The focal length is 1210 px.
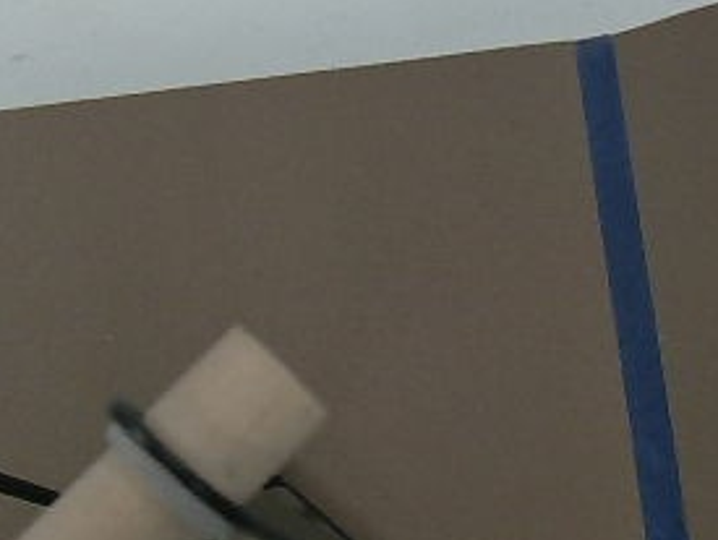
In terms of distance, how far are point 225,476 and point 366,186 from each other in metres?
0.21

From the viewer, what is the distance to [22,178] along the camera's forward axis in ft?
1.14

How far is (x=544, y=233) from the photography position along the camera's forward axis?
1.052 feet

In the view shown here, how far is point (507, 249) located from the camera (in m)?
0.32

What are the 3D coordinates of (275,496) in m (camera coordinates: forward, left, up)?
(0.305, 0.021, -0.058)

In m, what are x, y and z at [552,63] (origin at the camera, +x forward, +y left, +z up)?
(0.337, -0.053, 0.056)

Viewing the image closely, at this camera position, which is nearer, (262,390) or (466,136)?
(262,390)

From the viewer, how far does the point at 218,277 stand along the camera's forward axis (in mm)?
328

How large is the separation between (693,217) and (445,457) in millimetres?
90

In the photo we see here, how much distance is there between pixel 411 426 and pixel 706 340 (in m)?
0.08

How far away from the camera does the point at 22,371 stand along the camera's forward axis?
32.6 centimetres

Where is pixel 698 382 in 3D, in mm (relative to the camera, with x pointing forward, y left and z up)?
(302, -85, -28)

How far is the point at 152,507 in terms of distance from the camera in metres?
0.12

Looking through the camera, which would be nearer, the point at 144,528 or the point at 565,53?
the point at 144,528

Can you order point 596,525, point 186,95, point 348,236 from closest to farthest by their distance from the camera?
point 596,525
point 348,236
point 186,95

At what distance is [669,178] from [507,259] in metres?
0.05

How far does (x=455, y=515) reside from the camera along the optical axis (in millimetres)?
298

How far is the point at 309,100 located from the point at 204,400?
22.7 centimetres

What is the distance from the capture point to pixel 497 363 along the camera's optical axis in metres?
0.31

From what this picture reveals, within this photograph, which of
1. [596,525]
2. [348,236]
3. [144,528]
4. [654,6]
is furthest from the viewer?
[654,6]

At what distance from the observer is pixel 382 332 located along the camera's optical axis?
317mm

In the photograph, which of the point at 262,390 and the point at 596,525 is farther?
the point at 596,525

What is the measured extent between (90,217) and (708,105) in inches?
6.67
